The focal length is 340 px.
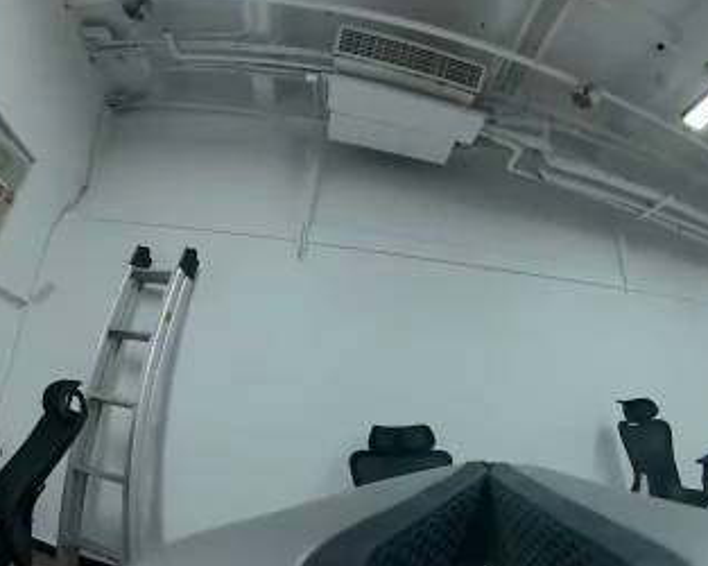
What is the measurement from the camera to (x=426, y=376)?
363.6 cm

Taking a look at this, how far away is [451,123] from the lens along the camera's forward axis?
12.202ft

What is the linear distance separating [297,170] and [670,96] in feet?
18.343

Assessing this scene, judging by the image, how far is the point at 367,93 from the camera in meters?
3.630

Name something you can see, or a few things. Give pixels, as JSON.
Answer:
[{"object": "ladder", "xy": [125, 388]}]

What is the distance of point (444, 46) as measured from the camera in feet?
12.513

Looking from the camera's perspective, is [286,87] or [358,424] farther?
[286,87]

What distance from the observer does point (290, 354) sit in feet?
12.239

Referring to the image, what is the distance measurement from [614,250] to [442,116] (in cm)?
347.3

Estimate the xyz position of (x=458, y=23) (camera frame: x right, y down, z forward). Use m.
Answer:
(0.978, -3.130, 3.513)

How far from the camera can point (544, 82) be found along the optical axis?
157.01 inches

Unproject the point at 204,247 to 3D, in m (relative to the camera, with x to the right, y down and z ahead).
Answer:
(-1.740, -0.408, 4.190)

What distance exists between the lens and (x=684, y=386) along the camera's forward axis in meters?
3.455

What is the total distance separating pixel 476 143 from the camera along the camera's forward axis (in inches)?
177.27

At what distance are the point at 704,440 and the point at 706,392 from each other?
2.751ft

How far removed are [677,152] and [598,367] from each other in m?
4.449
